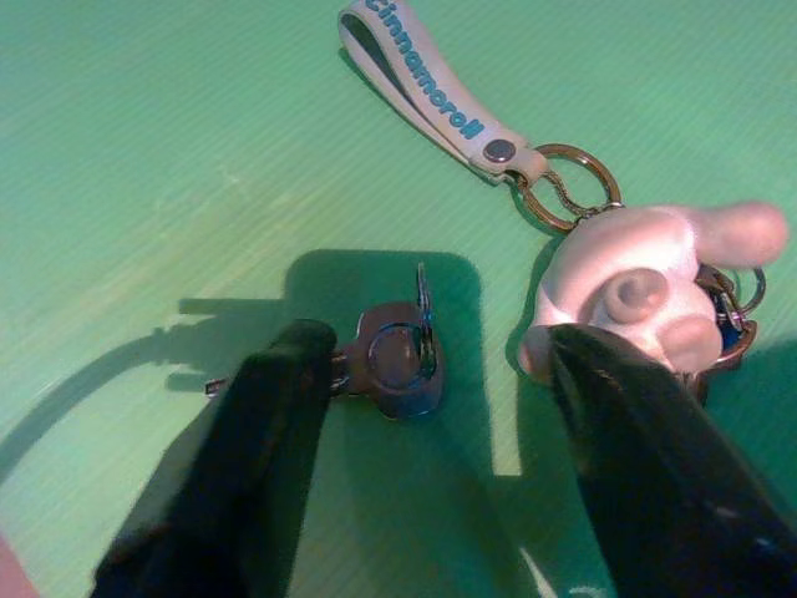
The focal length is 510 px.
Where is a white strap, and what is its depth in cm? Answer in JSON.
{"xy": [382, 36], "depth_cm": 14.0}
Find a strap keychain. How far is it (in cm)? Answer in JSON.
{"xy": [631, 273], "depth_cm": 10.6}
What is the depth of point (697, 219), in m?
0.109
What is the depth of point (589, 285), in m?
0.111
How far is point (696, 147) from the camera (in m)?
0.142
